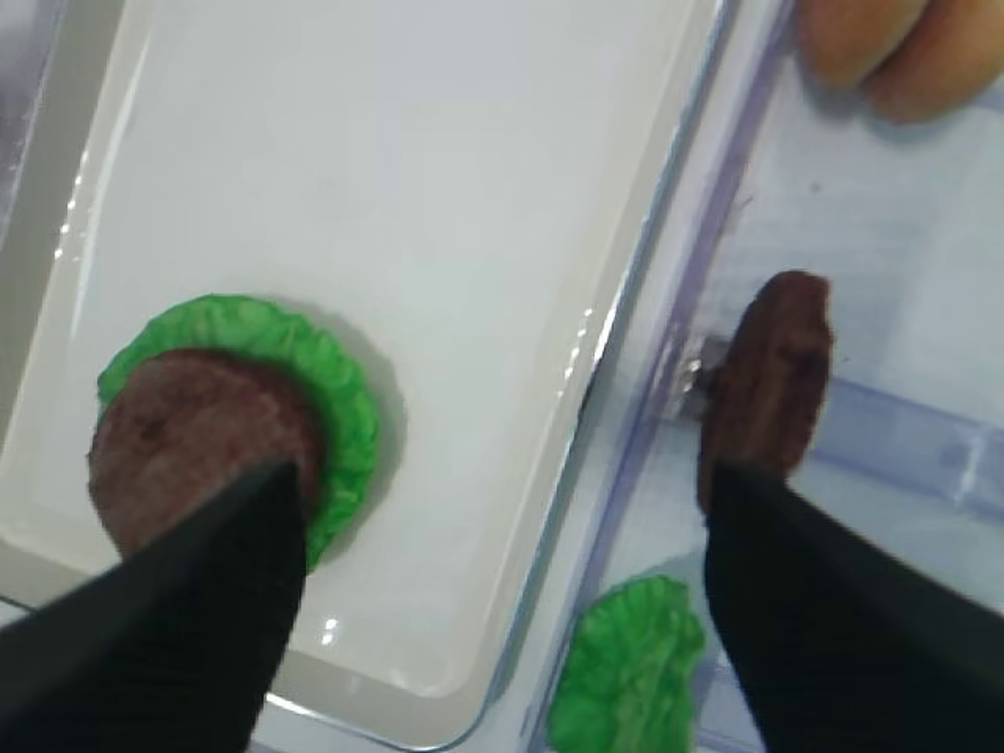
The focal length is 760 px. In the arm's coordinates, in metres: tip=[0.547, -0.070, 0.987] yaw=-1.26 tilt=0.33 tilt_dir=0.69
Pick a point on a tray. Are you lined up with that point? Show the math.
Tray: pixel (430, 176)
Going straight down, the gripper lands at: (562, 379)
Gap right in the picture ≈ -0.055 m
Gap up in the picture ≈ 0.084 m
Picture right, in the arm's axes = (cos(yaw), sin(yaw)) = (cos(-1.26), sin(-1.26)) = (0.306, -0.952)
Picture up, in the arm's axes = (-sin(yaw), cos(yaw)) = (0.952, 0.306)
Move = gap right × picture right + gap up × picture up = -0.055 × (0.306, -0.952) + 0.084 × (0.952, 0.306) = (0.063, 0.078) m
Goal = tip + move = (0.547, -0.070) + (0.063, 0.078) = (0.610, 0.008) m
Length of the move = √(0.063² + 0.078²) = 0.100 m
Lined up (within 0.02 m)? 0.100 ≥ 0.02, so no
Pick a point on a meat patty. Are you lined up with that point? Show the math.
Meat patty: pixel (196, 416)
Going straight down, the gripper lands at: (562, 379)
Gap right in the picture ≈ -0.136 m
Gap up in the picture ≈ -0.011 m
Picture right, in the arm's axes = (cos(yaw), sin(yaw)) = (cos(-1.26), sin(-1.26)) = (0.306, -0.952)
Picture up, in the arm's axes = (-sin(yaw), cos(yaw)) = (0.952, 0.306)
Move = gap right × picture right + gap up × picture up = -0.136 × (0.306, -0.952) + (-0.011) × (0.952, 0.306) = (-0.052, 0.126) m
Goal = tip + move = (0.547, -0.070) + (-0.052, 0.126) = (0.495, 0.056) m
Length of the move = √((-0.052)² + 0.126²) = 0.136 m
Lined up (within 0.02 m)? 0.136 ≥ 0.02, so no
